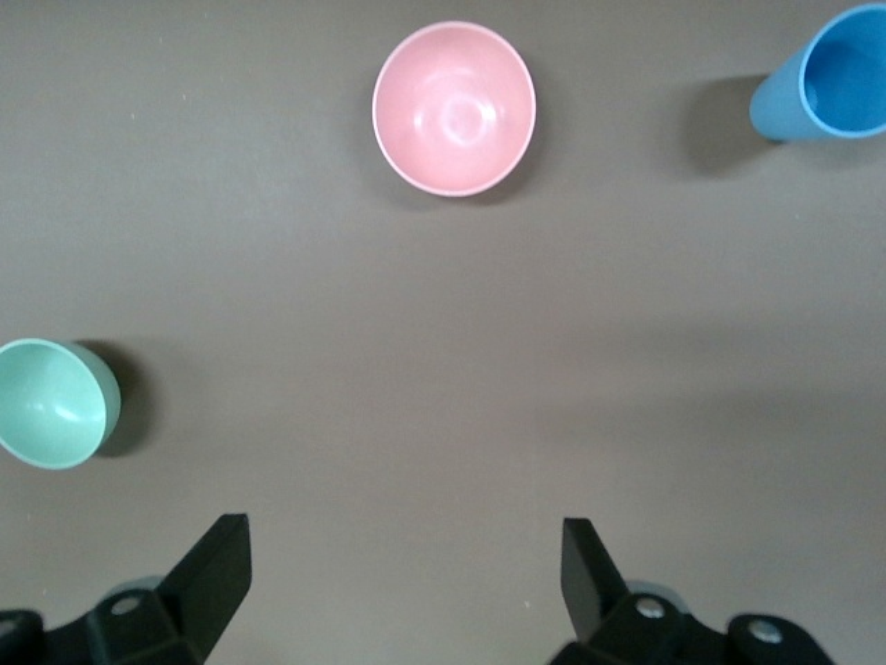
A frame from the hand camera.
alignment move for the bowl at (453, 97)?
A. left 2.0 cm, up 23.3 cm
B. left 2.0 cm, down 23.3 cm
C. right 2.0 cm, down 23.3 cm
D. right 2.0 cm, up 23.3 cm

D.

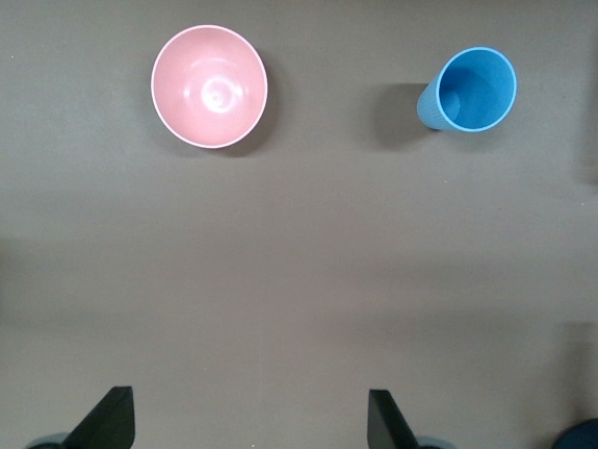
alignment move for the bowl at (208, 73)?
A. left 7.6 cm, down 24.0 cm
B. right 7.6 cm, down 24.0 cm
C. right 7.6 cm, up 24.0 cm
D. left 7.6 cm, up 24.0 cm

D.

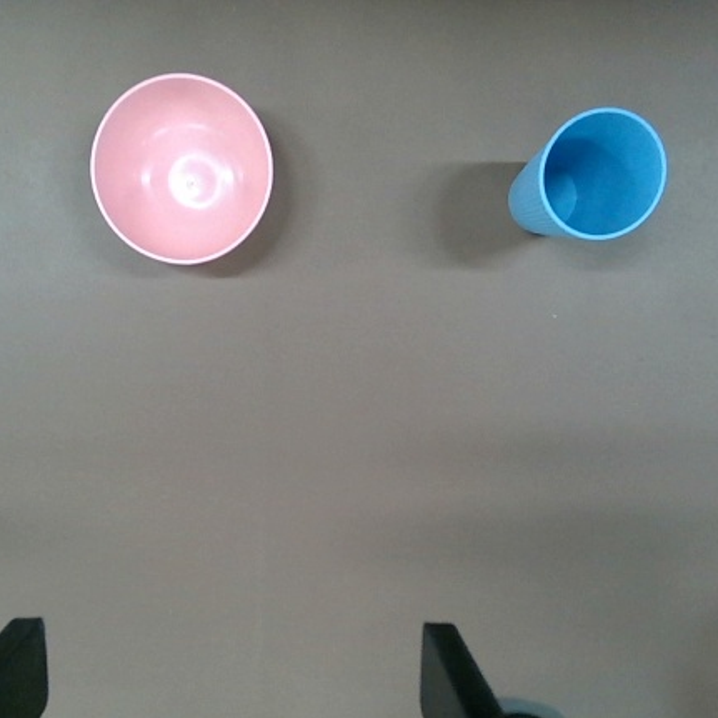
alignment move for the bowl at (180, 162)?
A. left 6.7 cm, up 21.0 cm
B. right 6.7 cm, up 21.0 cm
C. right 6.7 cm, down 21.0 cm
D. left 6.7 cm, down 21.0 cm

A.

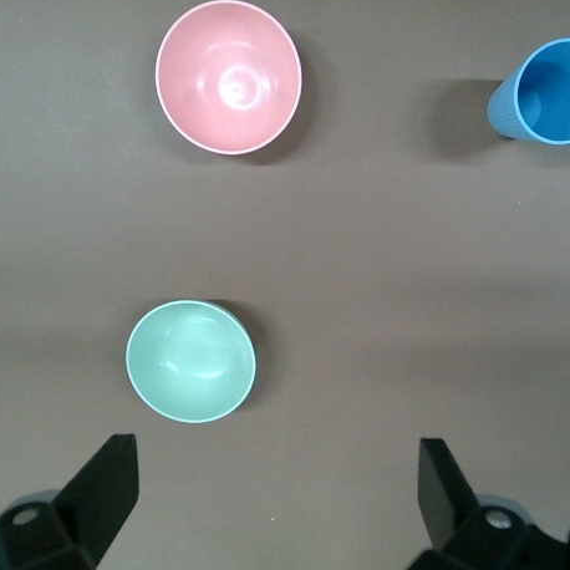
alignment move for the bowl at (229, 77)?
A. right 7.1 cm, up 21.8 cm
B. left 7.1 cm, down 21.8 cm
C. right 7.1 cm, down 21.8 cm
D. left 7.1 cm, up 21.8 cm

D.

